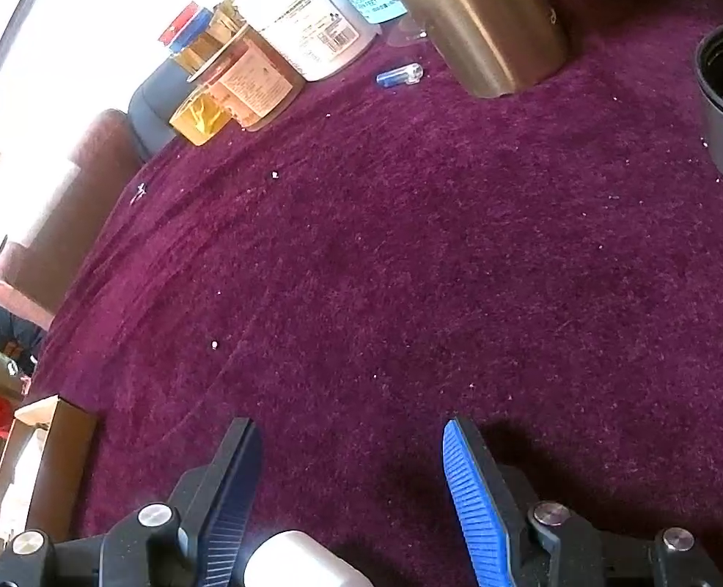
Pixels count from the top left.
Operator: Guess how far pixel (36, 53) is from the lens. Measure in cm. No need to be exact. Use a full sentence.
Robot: In camera coordinates, pixel (36, 53) has a depth of 144 centimetres.
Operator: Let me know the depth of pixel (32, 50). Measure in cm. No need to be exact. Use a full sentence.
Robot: The range from the camera to pixel (32, 50) is 142 centimetres.
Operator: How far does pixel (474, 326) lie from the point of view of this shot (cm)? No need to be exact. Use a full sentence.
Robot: Pixel (474, 326) appears at a camera distance of 14 centimetres.
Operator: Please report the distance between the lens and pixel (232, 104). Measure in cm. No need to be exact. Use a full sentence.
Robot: Pixel (232, 104) is at a depth of 38 centimetres.
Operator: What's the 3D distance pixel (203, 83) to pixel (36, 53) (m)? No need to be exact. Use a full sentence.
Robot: The distance from pixel (203, 83) to pixel (36, 53) is 1.93 metres.
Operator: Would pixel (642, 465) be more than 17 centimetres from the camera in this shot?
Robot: No.
